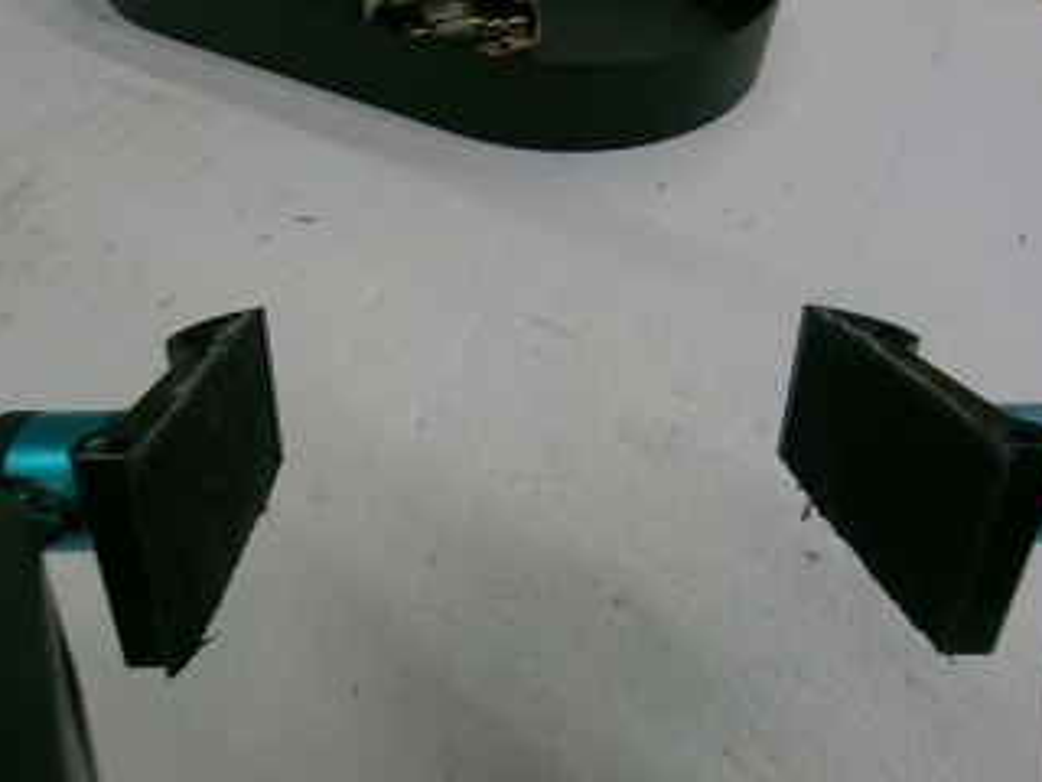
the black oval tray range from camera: 20.7 cm.
